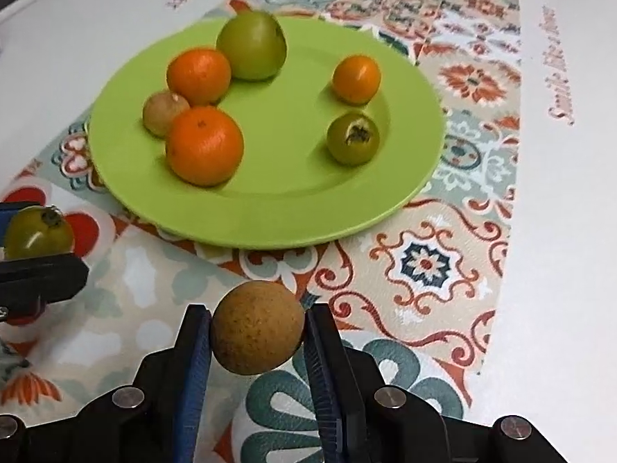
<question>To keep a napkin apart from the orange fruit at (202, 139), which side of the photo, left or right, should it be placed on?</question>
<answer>right</answer>
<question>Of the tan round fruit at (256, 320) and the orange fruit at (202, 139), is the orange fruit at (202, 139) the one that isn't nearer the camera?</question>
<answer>yes</answer>
